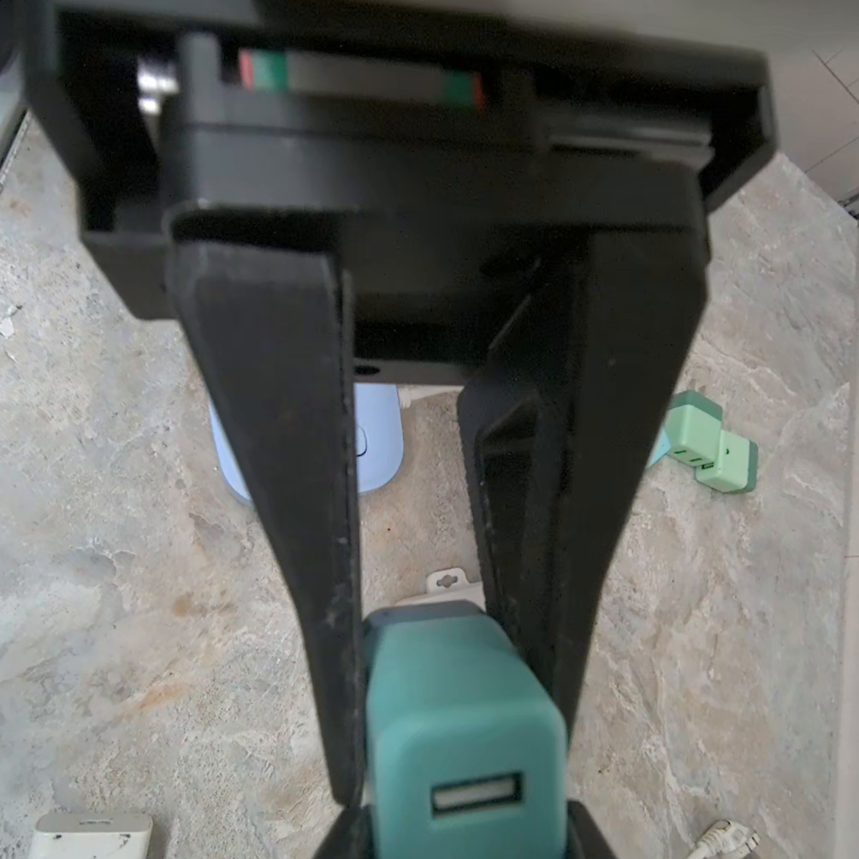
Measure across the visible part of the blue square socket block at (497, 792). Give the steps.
True size ≈ 2.6 cm
Edges: (373, 794), (565, 792)
Apparent size = √((565 - 373)² + (794 - 792)²) = 192 px
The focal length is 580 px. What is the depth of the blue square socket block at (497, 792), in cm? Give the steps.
Distance = focal length × true size / apparent size = 580 × 2.6 / 192 = 7.9 cm
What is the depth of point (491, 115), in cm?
7.4
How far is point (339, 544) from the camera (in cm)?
7.6
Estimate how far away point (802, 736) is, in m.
0.53
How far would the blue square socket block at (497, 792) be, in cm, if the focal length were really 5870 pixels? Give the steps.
Distance = focal length × true size / apparent size = 5870 × 2.6 / 192 = 79.5 cm
